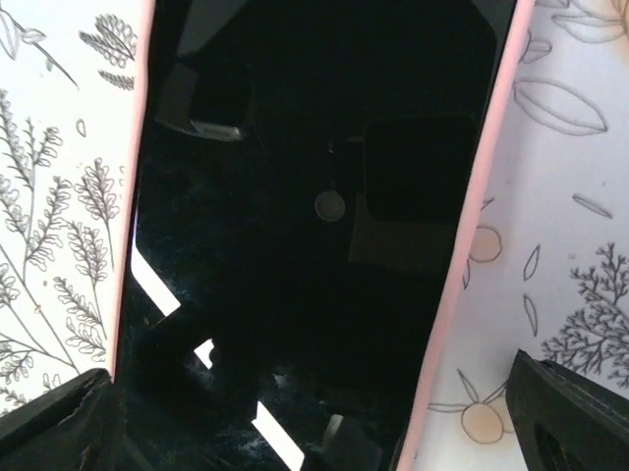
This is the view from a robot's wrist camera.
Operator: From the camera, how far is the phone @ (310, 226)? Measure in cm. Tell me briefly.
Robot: Depth: 9.6 centimetres.
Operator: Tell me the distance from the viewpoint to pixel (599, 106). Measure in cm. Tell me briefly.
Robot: Roughly 8.6 centimetres from the viewpoint.
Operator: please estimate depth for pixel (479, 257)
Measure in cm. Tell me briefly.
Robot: Estimated at 9.5 centimetres.
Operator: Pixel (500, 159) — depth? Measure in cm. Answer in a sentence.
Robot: That's 9.1 centimetres.
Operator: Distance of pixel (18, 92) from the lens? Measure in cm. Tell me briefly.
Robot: Approximately 10.8 centimetres.
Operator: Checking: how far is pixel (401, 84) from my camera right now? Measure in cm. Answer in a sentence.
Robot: Its depth is about 8.8 centimetres.
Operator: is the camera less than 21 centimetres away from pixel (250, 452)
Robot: yes
